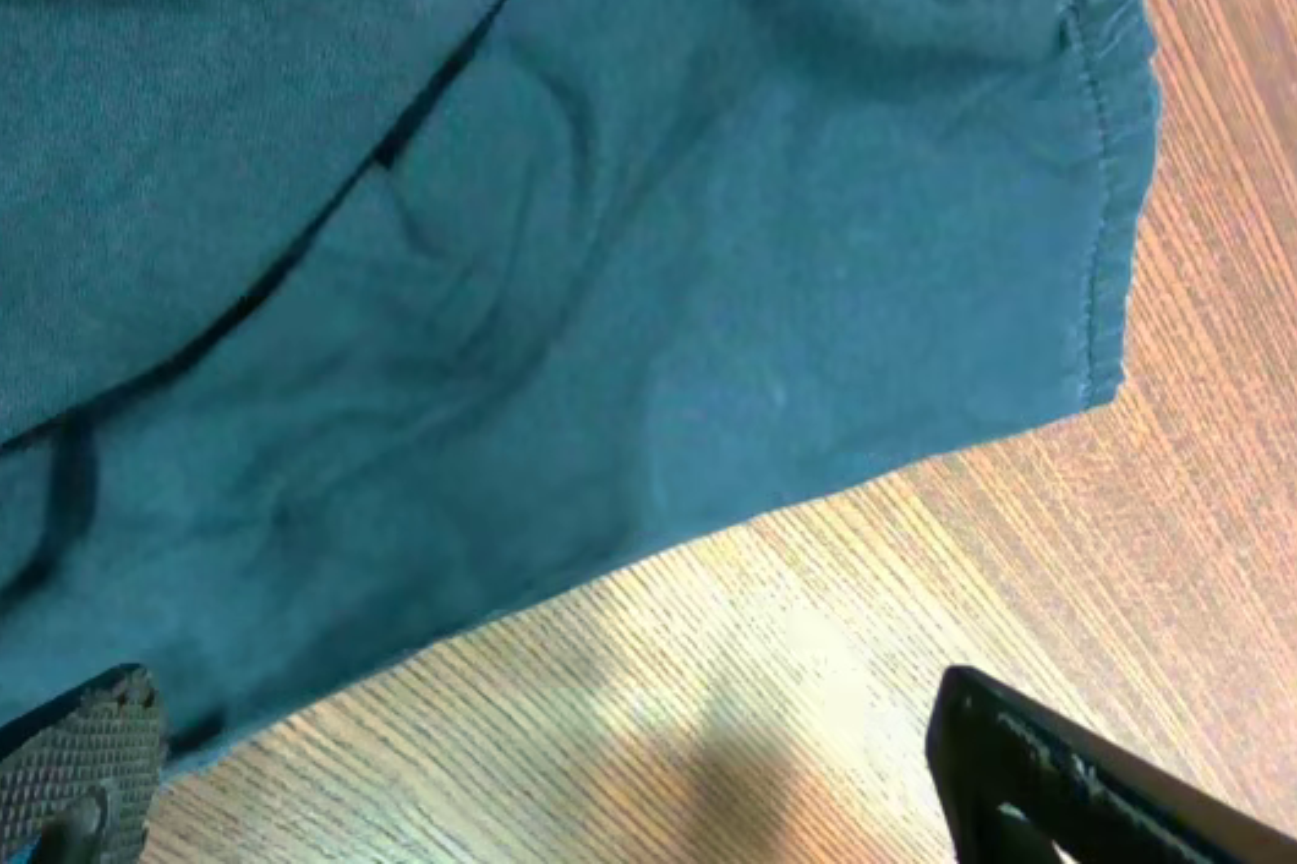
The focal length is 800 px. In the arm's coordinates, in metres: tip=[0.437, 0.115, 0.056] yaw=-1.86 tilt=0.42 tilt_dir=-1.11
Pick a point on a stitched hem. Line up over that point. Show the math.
Stitched hem: at (1107, 30)
Spot straight below the gripper: (452, 558)
Gap right in the image ~ 0.141 m
Gap up in the image ~ 0.106 m
Image right, in the arm's axes = (cos(yaw), sin(yaw)) = (cos(-1.86), sin(-1.86)) = (-0.285, -0.958)
Image up, in the arm's axes = (-sin(yaw), cos(yaw)) = (0.958, -0.285)
Move = gap right * image right + gap up * image up = 0.141 * (-0.285, -0.958) + 0.106 * (0.958, -0.285) = (0.061, -0.165) m
New position = tip + move = (0.437, 0.115) + (0.061, -0.165) = (0.498, -0.050) m
Length of the move = sqrt(0.061**2 + (-0.165)**2) = 0.176 m
Already lined up (within 0.02 m)? 0.176 >= 0.02, so no
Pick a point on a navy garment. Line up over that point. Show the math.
Navy garment: at (314, 336)
Spot straight below the gripper: (452, 558)
Gap right in the image ~ -0.023 m
Gap up in the image ~ 0.043 m
Image right, in the arm's axes = (cos(yaw), sin(yaw)) = (cos(-1.86), sin(-1.86)) = (-0.285, -0.958)
Image up, in the arm's axes = (-sin(yaw), cos(yaw)) = (0.958, -0.285)
Move = gap right * image right + gap up * image up = -0.023 * (-0.285, -0.958) + 0.043 * (0.958, -0.285) = (0.048, 0.010) m
New position = tip + move = (0.437, 0.115) + (0.048, 0.010) = (0.485, 0.125) m
Length of the move = sqrt(0.048**2 + 0.010**2) = 0.049 m
Already lined up (within 0.02 m)? 0.049 >= 0.02, so no
